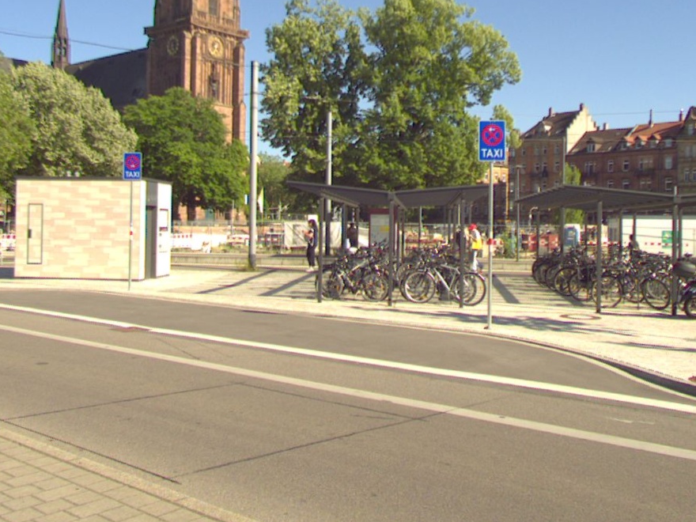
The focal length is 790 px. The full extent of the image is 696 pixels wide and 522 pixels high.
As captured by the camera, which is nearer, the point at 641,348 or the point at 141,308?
the point at 641,348

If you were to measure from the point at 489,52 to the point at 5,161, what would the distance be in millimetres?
40119

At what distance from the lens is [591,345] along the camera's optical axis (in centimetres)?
1095

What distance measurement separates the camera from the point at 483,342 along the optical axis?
11.2 meters

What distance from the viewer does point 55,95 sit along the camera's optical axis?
71.1 meters

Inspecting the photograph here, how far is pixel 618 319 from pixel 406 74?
49160mm

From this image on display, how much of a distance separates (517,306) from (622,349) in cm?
688

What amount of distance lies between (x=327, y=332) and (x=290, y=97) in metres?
48.8

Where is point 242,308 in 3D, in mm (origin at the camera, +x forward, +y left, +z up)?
(15359, 2049, -895)

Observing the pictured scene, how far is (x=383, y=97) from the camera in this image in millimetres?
68438

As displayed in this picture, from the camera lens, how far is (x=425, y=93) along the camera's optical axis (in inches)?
2298

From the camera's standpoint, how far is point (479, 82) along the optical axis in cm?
5921

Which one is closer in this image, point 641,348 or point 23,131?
point 641,348

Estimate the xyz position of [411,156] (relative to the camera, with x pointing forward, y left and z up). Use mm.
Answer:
(59049, -4801, 7691)

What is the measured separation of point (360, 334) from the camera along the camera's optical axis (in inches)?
463

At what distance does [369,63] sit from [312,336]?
5852cm

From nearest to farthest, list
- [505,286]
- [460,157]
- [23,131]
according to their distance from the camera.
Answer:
[505,286] → [460,157] → [23,131]

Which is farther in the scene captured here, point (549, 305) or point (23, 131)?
point (23, 131)

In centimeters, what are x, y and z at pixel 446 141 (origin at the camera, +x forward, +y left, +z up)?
(5743, -719, 856)

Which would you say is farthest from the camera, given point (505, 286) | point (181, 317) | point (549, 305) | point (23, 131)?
point (23, 131)

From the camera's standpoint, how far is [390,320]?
1349cm

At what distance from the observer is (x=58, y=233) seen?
22.2 metres

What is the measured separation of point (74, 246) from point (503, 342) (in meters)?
15.0
